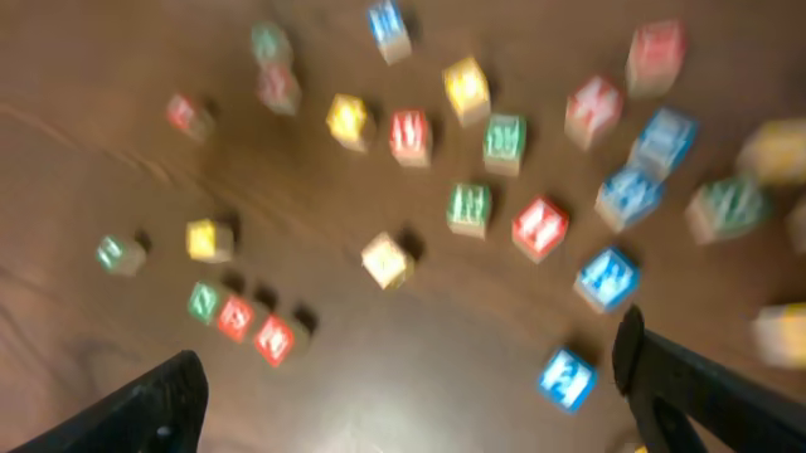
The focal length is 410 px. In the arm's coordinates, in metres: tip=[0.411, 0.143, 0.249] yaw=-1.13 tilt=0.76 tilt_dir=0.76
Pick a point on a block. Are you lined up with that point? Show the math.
Block: pixel (466, 81)
Going straight down, the gripper lands at: (491, 354)
Error right in the image ≈ -0.004 m
Error up in the image ≈ 0.225 m
Image right, in the arm's axes = (cos(yaw), sin(yaw)) = (cos(-1.13), sin(-1.13)) = (0.427, -0.904)
Image up, in the arm's axes = (-sin(yaw), cos(yaw)) = (0.904, 0.427)
Move = error right * image right + error up * image up = -0.004 * (0.427, -0.904) + 0.225 * (0.904, 0.427) = (0.202, 0.100) m
Target = tip + move = (0.411, 0.143) + (0.202, 0.100) = (0.613, 0.243) m
Distance to move = sqrt(0.202^2 + 0.100^2) = 0.225 m
Lined up (within 0.02 m)? 0.225 >= 0.02, so no
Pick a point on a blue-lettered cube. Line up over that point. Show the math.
Blue-lettered cube: pixel (661, 145)
Going straight down, the gripper lands at: (491, 354)
Error right in the image ≈ 0.134 m
Error up in the image ≈ 0.147 m
Image right, in the arm's axes = (cos(yaw), sin(yaw)) = (cos(-1.13), sin(-1.13)) = (0.427, -0.904)
Image up, in the arm's axes = (-sin(yaw), cos(yaw)) = (0.904, 0.427)
Move = error right * image right + error up * image up = 0.134 * (0.427, -0.904) + 0.147 * (0.904, 0.427) = (0.190, -0.058) m
Target = tip + move = (0.411, 0.143) + (0.190, -0.058) = (0.601, 0.085) m
Distance to move = sqrt(0.190^2 + (-0.058)^2) = 0.199 m
Lined up to begin with (within 0.02 m)? 0.199 >= 0.02, so no
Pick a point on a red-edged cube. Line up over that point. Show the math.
Red-edged cube: pixel (542, 222)
Going straight down, the gripper lands at: (491, 354)
Error right in the image ≈ 0.046 m
Error up in the image ≈ 0.097 m
Image right, in the arm's axes = (cos(yaw), sin(yaw)) = (cos(-1.13), sin(-1.13)) = (0.427, -0.904)
Image up, in the arm's axes = (-sin(yaw), cos(yaw)) = (0.904, 0.427)
Move = error right * image right + error up * image up = 0.046 * (0.427, -0.904) + 0.097 * (0.904, 0.427) = (0.107, 0.000) m
Target = tip + move = (0.411, 0.143) + (0.107, 0.000) = (0.518, 0.143) m
Distance to move = sqrt(0.107^2 + 0.000^2) = 0.107 m
Lined up to begin with (within 0.02 m)? 0.107 >= 0.02, so no
